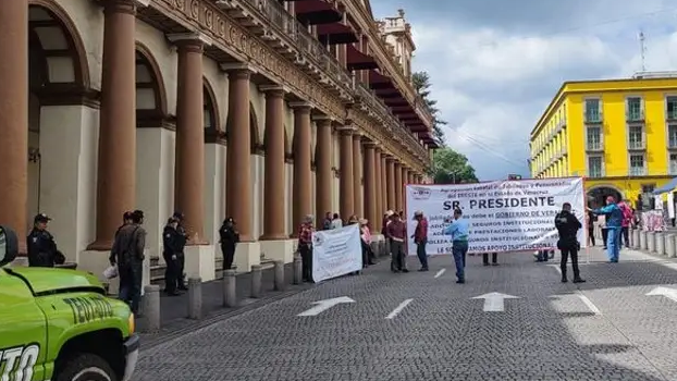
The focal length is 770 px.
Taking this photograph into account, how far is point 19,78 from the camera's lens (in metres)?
12.1

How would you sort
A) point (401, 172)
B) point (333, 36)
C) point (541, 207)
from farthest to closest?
point (401, 172)
point (333, 36)
point (541, 207)

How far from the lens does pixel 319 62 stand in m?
29.3

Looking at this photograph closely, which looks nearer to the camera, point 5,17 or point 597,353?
point 597,353

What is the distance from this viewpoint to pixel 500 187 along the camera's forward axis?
75.0 feet

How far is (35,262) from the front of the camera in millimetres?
12304

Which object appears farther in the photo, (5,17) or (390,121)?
(390,121)

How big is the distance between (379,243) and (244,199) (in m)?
14.1

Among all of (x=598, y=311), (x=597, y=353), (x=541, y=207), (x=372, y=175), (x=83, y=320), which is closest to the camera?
(x=83, y=320)

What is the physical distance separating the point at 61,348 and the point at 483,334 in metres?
6.24

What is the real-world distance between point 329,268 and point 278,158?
5.67 meters

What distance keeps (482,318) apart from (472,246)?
1129cm

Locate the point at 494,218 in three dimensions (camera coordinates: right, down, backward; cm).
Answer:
(471, 84, -2282)

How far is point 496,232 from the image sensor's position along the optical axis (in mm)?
22789

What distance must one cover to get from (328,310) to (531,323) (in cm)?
404

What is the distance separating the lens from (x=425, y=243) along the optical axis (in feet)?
74.2

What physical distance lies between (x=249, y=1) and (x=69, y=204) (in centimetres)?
841

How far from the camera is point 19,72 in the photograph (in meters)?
12.1

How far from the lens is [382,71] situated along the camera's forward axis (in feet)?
151

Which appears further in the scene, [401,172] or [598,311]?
[401,172]

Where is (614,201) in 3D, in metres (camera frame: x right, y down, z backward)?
(7.69, 0.33, -20.75)

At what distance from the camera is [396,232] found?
882 inches

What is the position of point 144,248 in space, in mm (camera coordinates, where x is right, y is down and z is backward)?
(-3124, 936, -12912)
